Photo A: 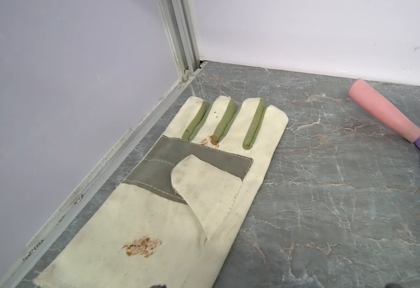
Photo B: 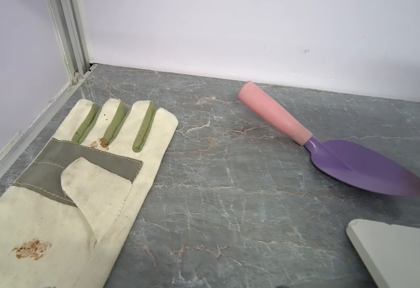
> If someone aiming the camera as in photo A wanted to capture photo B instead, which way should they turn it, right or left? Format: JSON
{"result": "right"}
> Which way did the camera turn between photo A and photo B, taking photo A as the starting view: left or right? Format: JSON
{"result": "right"}
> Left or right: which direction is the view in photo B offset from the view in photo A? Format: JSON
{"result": "right"}
